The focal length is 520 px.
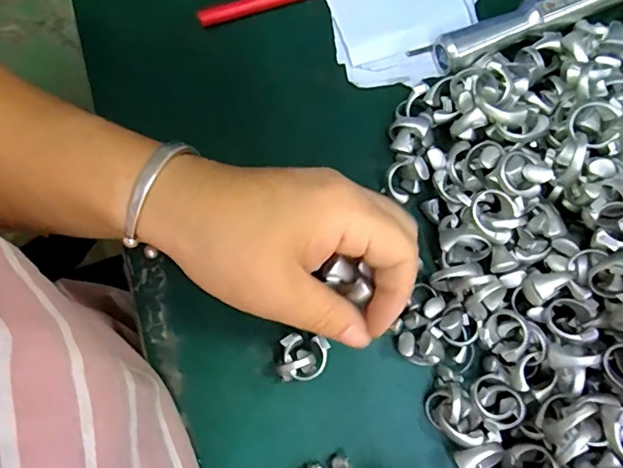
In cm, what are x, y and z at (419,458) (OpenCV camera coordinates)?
(5.8, 12.0, 27.6)

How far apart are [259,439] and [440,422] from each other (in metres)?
0.096

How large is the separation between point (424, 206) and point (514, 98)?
0.236 ft

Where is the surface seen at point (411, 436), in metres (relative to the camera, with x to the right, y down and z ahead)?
(0.054, 0.109, 0.278)

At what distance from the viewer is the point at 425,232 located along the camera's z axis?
0.291 meters

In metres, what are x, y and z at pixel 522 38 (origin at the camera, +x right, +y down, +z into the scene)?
(0.122, -0.113, 0.299)

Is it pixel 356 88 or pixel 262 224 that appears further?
pixel 356 88

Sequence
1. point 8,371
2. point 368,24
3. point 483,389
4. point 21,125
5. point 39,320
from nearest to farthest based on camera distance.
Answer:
1. point 8,371
2. point 39,320
3. point 21,125
4. point 483,389
5. point 368,24

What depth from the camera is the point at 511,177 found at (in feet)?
0.819

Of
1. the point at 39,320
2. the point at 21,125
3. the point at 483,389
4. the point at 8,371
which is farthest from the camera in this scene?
the point at 483,389

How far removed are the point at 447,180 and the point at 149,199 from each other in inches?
6.35

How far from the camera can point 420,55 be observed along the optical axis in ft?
1.007

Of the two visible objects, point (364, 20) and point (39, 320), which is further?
point (364, 20)

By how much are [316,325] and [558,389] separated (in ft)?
0.420

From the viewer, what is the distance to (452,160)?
280 millimetres

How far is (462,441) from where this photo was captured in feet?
0.850

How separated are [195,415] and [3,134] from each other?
0.166m

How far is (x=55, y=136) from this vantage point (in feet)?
0.714

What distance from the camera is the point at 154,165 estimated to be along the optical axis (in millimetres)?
207

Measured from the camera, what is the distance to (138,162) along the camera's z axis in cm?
20.7

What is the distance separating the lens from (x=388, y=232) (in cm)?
21.0

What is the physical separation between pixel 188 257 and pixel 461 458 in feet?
0.557
